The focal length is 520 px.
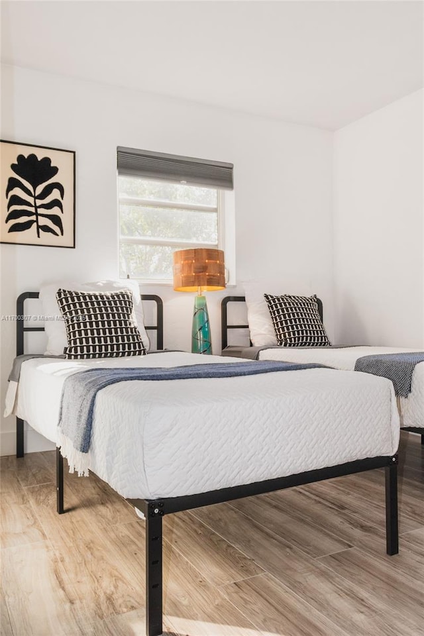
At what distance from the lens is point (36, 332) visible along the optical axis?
131 inches

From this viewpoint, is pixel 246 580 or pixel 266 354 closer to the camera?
pixel 246 580

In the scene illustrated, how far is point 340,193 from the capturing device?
449 centimetres

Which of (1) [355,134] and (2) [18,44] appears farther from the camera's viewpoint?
(1) [355,134]

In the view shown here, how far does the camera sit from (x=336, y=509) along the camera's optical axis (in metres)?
2.20

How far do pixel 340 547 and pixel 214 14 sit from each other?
104 inches

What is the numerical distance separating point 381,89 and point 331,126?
75 centimetres

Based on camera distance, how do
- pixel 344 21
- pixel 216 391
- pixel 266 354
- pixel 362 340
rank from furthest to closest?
pixel 362 340 → pixel 266 354 → pixel 344 21 → pixel 216 391

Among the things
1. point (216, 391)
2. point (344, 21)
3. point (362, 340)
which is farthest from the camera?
point (362, 340)

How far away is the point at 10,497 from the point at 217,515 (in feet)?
3.34

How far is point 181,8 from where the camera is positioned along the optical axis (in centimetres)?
272

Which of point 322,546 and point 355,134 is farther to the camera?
point 355,134

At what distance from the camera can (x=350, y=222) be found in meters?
4.39

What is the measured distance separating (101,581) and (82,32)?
9.13ft

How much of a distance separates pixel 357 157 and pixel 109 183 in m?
2.08

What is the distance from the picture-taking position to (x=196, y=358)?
275 centimetres

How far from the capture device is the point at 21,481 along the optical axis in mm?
2691

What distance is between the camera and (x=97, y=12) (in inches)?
107

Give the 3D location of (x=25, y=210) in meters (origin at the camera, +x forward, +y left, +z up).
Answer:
(3.33, 1.20, 0.69)

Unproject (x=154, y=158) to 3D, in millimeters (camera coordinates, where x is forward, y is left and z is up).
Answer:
(3756, 415, 1155)

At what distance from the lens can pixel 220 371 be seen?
75.8 inches

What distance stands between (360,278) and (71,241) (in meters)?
2.33

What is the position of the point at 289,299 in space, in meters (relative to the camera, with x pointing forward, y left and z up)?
(3.76, -0.56, 0.14)
